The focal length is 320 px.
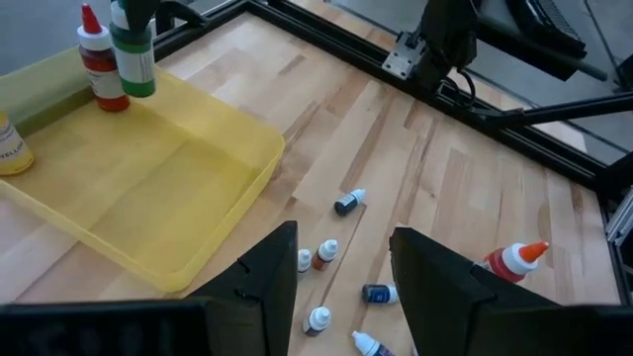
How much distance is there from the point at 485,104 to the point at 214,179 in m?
0.52

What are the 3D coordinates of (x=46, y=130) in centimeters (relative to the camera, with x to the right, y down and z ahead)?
(-29.9, -5.6, 34.8)

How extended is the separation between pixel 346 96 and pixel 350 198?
21.9cm

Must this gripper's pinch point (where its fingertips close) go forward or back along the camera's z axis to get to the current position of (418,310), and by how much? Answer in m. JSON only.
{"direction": "back", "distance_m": 0.026}

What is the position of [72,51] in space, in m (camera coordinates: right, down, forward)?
(-0.267, -0.140, 0.343)

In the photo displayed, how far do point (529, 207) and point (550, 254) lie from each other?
7.9cm

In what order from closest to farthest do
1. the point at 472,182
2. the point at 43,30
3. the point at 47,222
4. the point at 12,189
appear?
1. the point at 12,189
2. the point at 47,222
3. the point at 472,182
4. the point at 43,30

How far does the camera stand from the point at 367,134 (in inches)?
19.24

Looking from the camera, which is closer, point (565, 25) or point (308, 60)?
point (308, 60)

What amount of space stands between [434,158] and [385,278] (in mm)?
229

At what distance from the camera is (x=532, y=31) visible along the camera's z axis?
2.419 feet

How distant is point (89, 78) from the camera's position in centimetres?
37.2

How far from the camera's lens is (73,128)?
14.12 inches

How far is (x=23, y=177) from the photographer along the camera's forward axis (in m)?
0.31

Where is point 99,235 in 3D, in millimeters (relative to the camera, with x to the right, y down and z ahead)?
(-207, 52, 299)

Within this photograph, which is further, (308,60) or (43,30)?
(43,30)

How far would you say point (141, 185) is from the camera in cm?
34.1

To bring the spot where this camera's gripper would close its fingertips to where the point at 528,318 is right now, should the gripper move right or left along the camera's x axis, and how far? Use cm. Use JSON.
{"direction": "right", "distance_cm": 2.1}

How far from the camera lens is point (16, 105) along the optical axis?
31.9cm

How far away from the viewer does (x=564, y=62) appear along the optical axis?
761mm

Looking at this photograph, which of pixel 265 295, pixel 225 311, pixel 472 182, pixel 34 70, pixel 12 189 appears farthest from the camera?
pixel 472 182

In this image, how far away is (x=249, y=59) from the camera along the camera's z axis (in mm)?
521

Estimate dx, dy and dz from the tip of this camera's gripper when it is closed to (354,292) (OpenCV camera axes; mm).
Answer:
(27, 97, 225)

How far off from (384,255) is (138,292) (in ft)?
0.82

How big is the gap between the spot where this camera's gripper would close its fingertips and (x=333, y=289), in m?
0.24

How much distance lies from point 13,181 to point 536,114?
0.70m

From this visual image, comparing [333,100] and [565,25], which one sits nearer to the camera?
[333,100]
